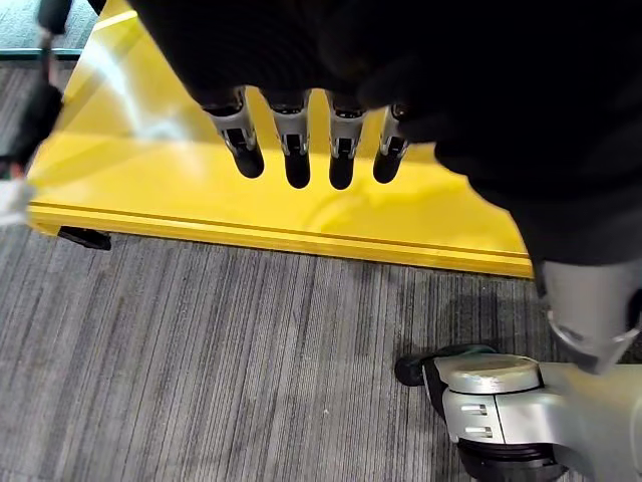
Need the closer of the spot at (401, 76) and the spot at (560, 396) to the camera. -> the spot at (401, 76)
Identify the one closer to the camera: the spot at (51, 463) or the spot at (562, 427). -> the spot at (562, 427)
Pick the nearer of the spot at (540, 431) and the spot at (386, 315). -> the spot at (540, 431)
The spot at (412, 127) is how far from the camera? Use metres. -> 0.065m
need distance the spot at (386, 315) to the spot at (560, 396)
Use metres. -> 0.371m
